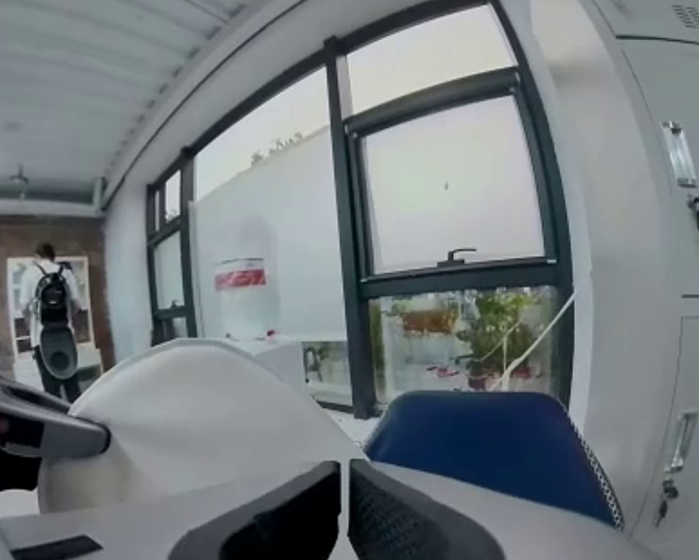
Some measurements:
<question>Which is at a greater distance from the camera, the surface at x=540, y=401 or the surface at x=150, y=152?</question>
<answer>the surface at x=150, y=152</answer>
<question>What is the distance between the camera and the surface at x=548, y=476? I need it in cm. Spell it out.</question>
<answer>twenty-nine centimetres</answer>
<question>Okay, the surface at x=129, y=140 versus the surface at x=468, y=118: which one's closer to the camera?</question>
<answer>the surface at x=468, y=118</answer>
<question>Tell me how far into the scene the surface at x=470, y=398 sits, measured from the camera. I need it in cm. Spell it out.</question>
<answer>forty-one centimetres</answer>
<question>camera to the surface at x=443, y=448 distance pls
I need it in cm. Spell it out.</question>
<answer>thirty-seven centimetres</answer>
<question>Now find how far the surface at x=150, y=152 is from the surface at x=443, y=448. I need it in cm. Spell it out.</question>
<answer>three hundred thirty-five centimetres</answer>
